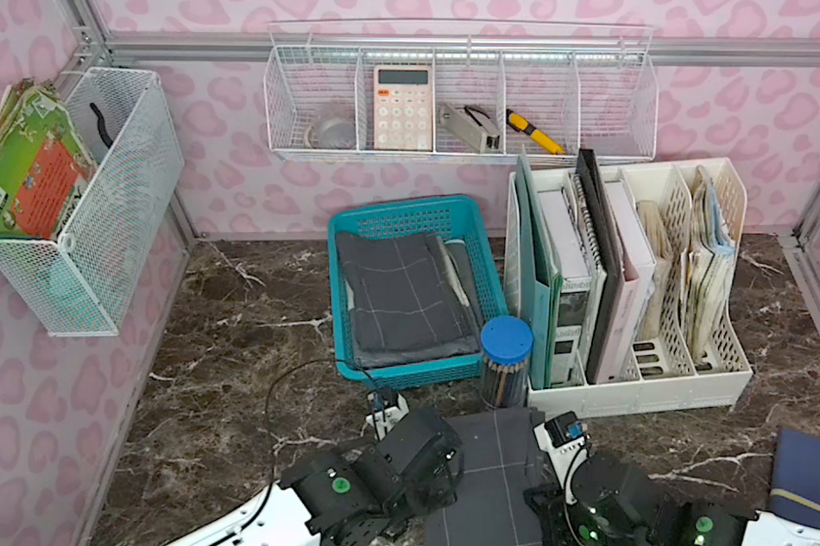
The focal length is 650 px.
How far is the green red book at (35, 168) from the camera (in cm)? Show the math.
Actual span ≈ 17.0 cm
Edge pixels: (9, 237), (61, 99)
Span in pixels = √((61 - 9)² + (237 - 99)²) = 147 px
Depth = focal length · actual span / span in pixels = 650 · 17.0 / 147 = 75.2 cm
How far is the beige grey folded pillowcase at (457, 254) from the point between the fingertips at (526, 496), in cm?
48.5
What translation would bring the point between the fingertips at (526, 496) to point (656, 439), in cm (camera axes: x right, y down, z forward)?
21.0, -3.2, 16.4
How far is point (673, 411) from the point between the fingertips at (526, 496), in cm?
31.4
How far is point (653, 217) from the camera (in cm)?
97.7
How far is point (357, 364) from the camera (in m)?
0.977
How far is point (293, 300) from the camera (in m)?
1.136
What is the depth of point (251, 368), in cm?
105.2
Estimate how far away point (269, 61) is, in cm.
92.6
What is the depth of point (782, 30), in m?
0.974
